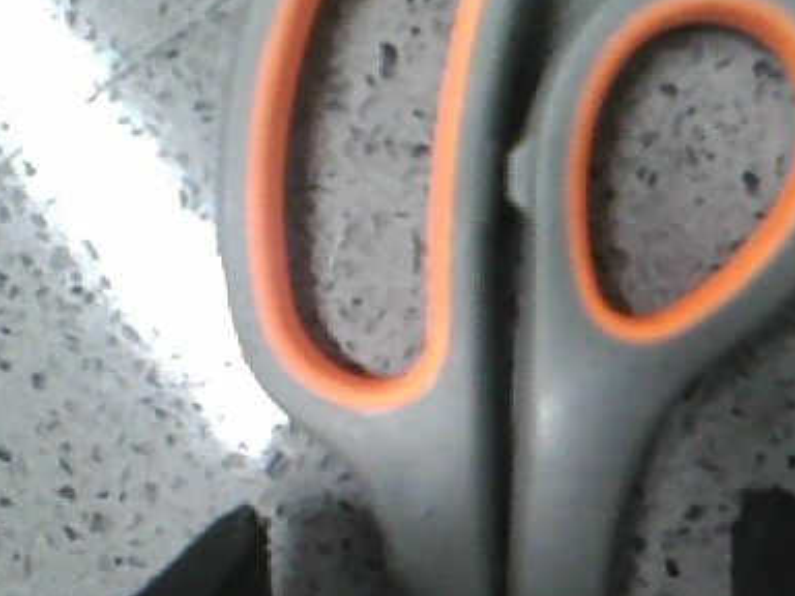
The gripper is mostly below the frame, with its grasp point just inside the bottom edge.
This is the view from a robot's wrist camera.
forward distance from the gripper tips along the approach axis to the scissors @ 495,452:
12 mm.
